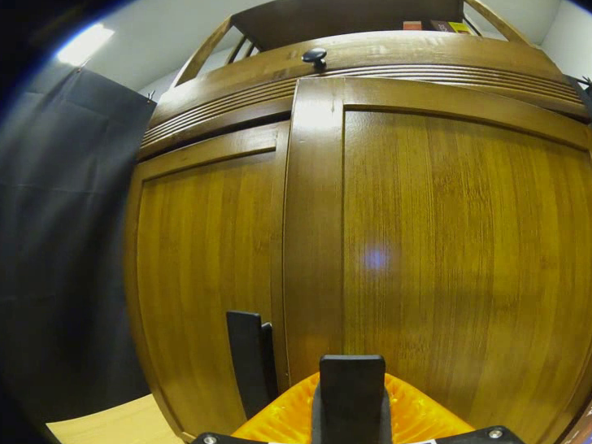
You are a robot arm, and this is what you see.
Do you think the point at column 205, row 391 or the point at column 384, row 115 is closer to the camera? point at column 384, row 115
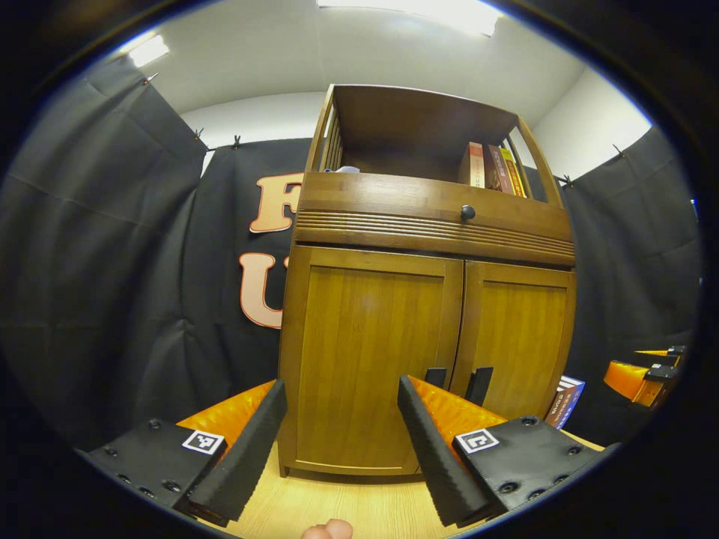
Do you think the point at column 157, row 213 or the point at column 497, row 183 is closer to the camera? point at column 497, row 183
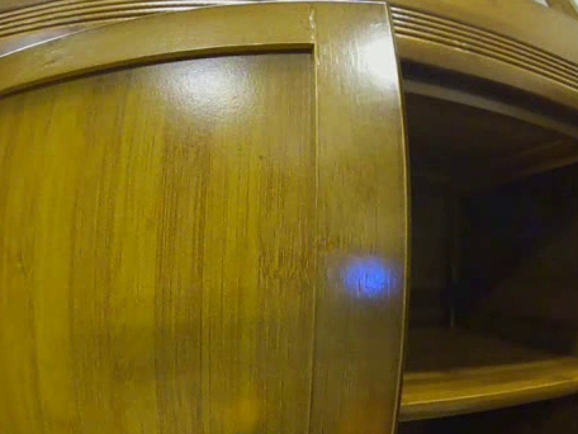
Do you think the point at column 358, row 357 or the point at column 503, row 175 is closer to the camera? point at column 358, row 357
